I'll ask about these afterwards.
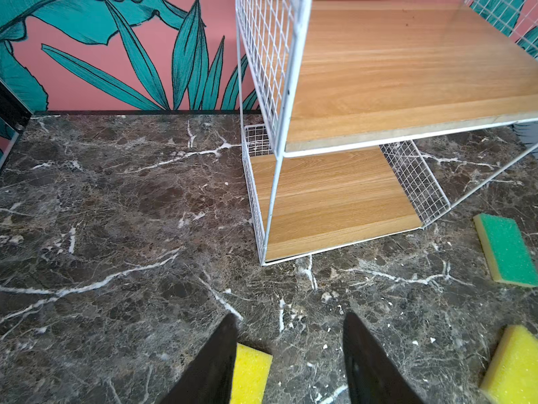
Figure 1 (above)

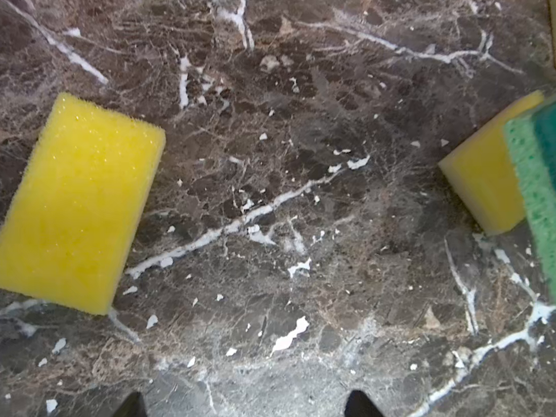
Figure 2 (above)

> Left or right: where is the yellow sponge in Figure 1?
right
